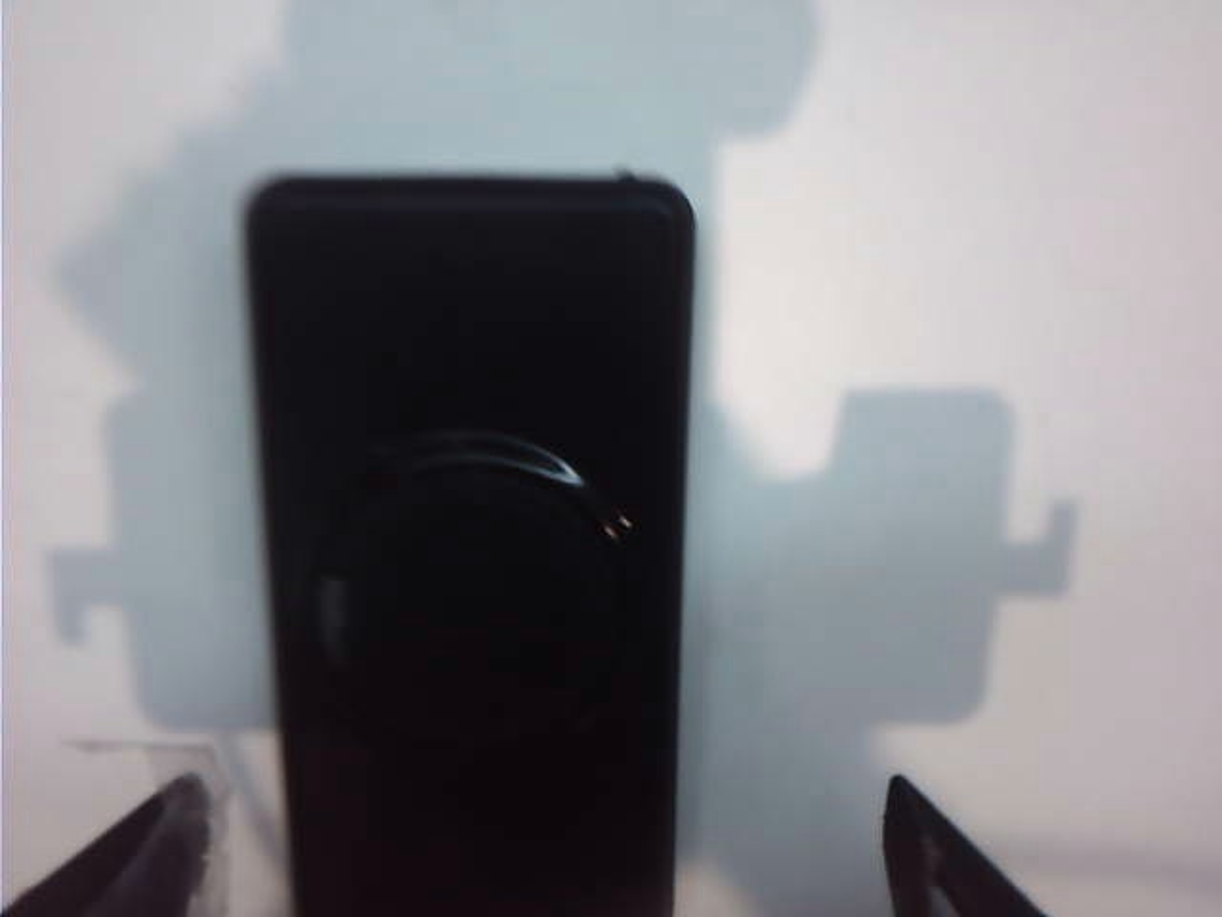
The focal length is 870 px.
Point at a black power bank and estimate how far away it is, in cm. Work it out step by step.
Location: (472, 339)
Edges: (268, 547), (680, 547)
Span in pixels = 680 - 268 = 412 px
Physical span ≈ 6.7 cm
Distance from the camera = focal length × physical span / span in pixels = 870 × 6.7 / 412 = 14.1 cm
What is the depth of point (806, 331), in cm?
15.2
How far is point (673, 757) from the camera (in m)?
0.154
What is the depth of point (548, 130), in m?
0.144
